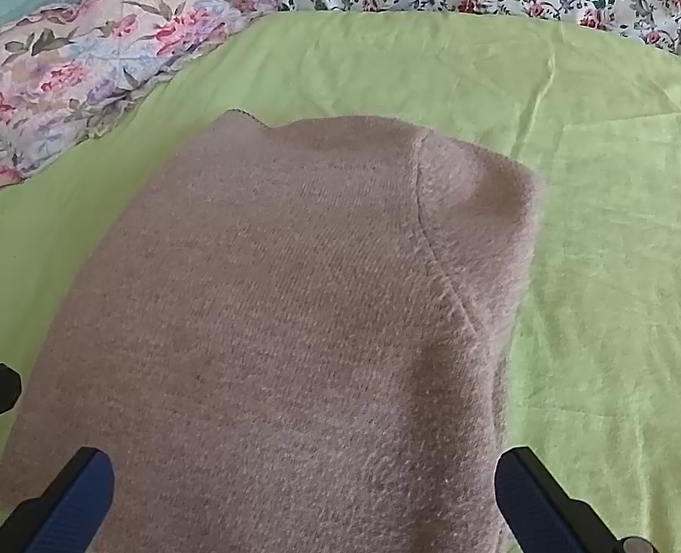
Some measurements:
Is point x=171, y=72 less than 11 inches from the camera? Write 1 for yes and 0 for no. 0
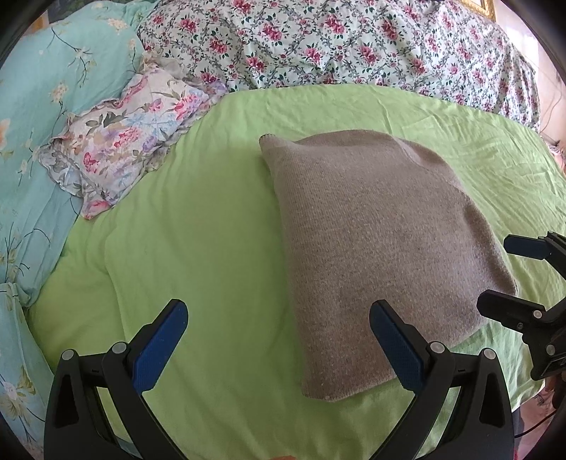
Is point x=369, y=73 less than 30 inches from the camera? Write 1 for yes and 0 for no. 1
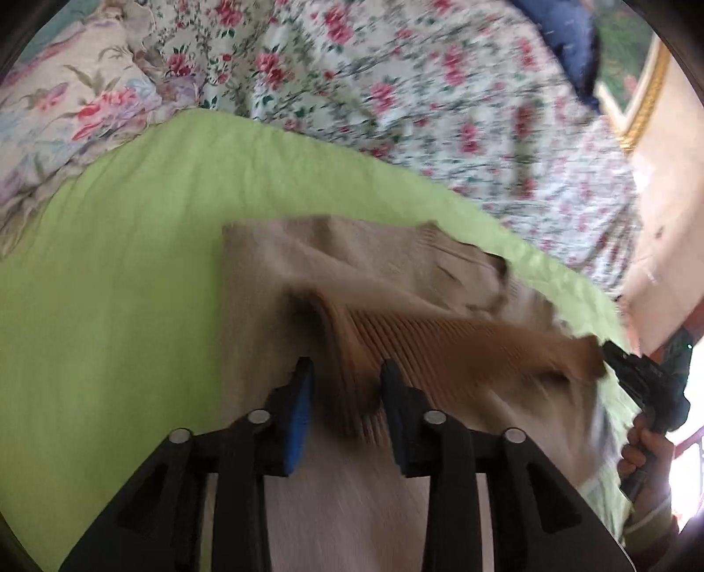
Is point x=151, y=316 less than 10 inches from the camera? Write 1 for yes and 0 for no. 1
